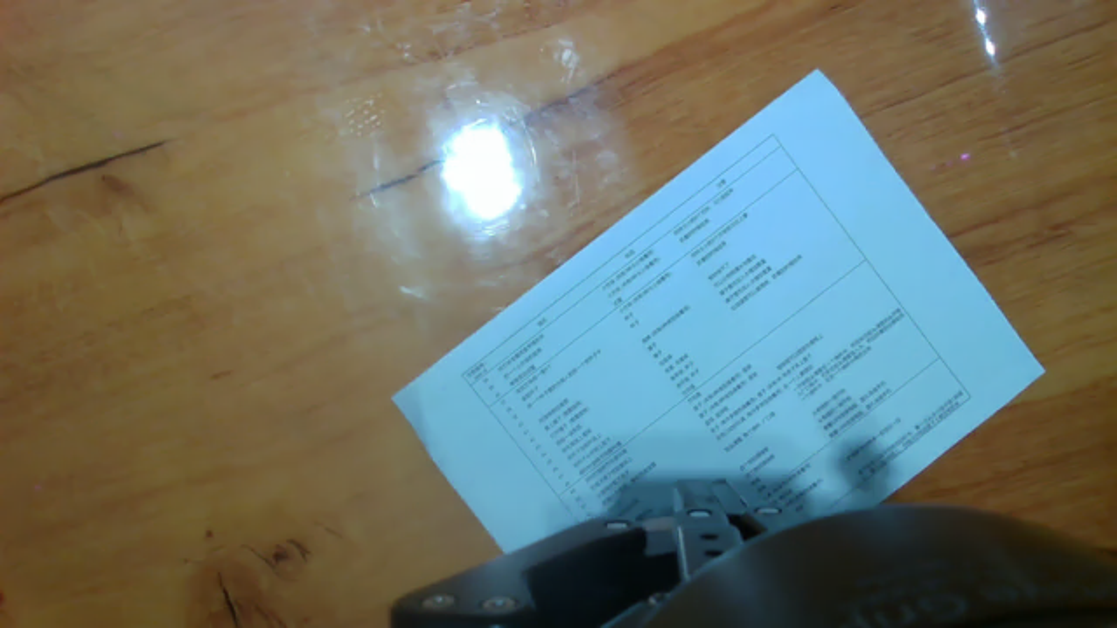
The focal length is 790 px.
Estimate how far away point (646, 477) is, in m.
0.435
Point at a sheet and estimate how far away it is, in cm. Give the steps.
Pixel: (770, 346)
Edges: (506, 549), (930, 221)
Apparent span = sqrt((930 - 506)^2 + (549 - 221)^2) = 536 px
Real span ≈ 29.5 cm
Depth = focal length * real span / apparent span = 790 * 29.5 / 536 = 43.5 cm
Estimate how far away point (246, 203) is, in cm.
42.5
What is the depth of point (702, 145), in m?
0.434
